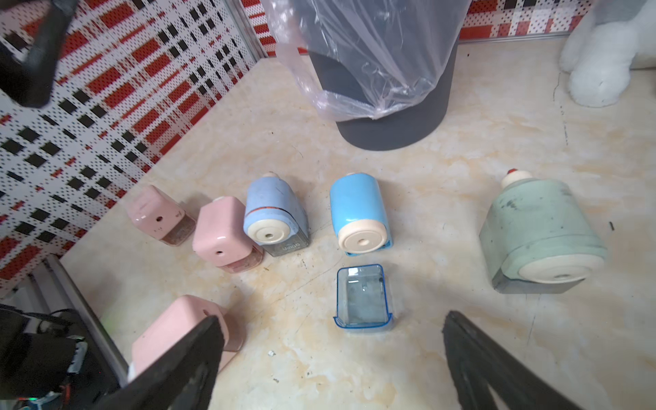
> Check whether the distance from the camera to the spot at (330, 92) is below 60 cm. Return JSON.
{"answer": true}
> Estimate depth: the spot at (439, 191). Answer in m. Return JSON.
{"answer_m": 0.304}
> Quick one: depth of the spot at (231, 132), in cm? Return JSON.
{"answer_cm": 55.5}
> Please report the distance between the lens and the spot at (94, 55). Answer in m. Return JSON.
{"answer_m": 0.484}
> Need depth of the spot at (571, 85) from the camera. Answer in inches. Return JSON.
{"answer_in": 12.4}
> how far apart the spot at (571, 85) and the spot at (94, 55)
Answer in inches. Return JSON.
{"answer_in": 33.9}
